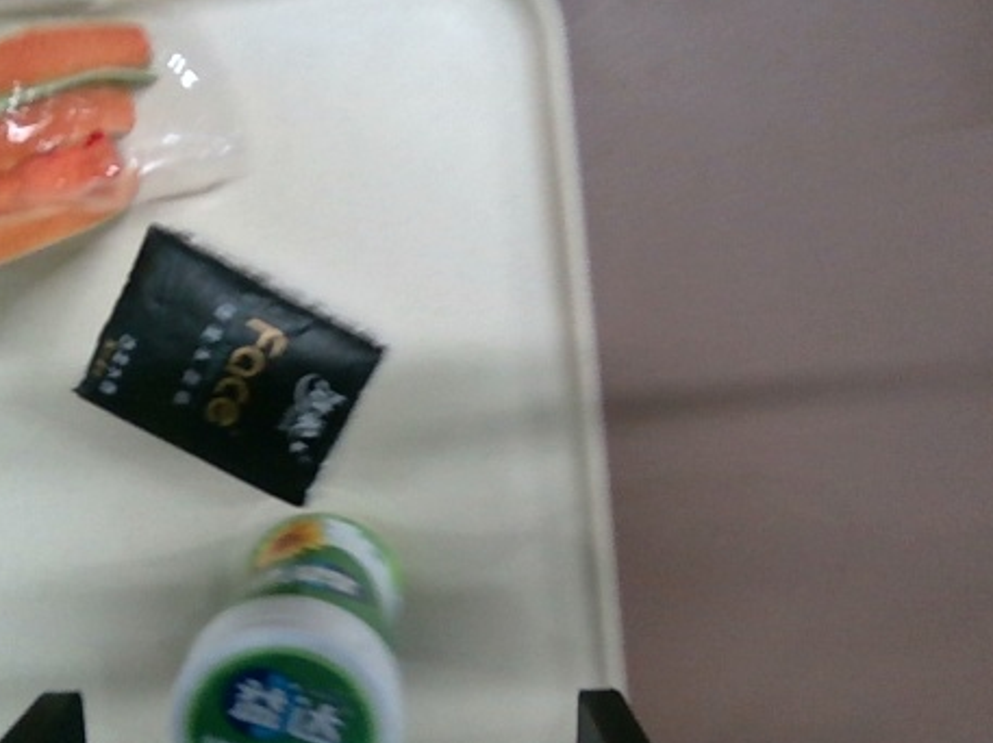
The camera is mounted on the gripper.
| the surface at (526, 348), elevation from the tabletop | 0 mm |
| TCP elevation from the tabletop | 117 mm |
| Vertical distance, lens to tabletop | 255 mm |
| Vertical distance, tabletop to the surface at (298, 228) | 0 mm |
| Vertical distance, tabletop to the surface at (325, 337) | 27 mm |
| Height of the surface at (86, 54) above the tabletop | 29 mm |
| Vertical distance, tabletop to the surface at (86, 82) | 30 mm |
